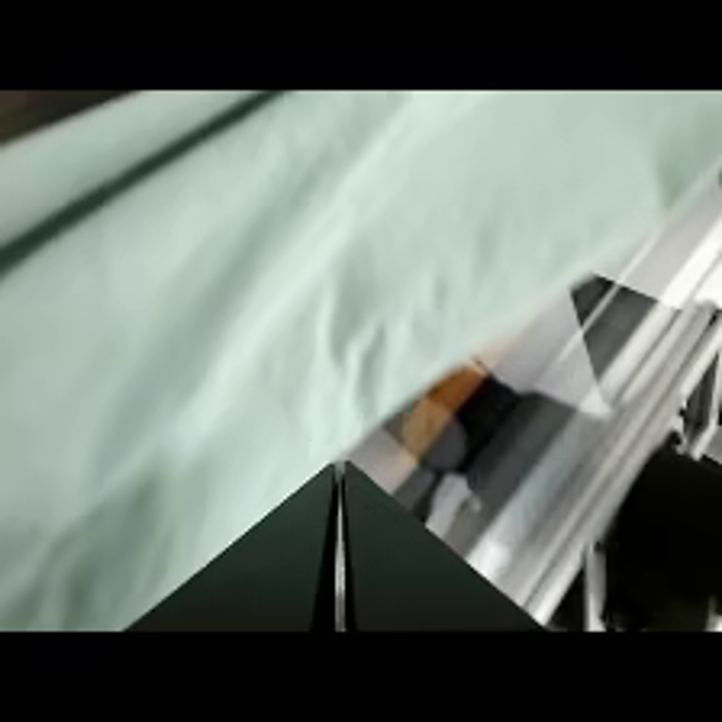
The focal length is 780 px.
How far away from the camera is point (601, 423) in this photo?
20.25 inches

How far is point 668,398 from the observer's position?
569 millimetres

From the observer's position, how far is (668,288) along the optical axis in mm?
524

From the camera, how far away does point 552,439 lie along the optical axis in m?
0.455

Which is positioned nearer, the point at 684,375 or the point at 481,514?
the point at 481,514

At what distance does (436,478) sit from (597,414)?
6.47 inches

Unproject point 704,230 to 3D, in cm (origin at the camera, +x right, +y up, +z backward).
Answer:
(25.9, 10.1, -54.6)

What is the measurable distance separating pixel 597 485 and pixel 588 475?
0.010m

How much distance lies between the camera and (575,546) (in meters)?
0.503

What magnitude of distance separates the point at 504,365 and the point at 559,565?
0.171m

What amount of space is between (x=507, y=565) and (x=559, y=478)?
0.064 m

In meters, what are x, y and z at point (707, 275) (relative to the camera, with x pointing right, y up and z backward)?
(0.282, 0.075, -0.588)

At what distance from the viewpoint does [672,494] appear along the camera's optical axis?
526mm

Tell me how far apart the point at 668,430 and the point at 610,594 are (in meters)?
0.130

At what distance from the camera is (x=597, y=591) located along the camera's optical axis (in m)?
0.561

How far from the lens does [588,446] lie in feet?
1.672

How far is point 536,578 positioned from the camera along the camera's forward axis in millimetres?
493

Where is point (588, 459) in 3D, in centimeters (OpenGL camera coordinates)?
(16.9, -5.8, -52.1)

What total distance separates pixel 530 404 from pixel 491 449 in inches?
1.55
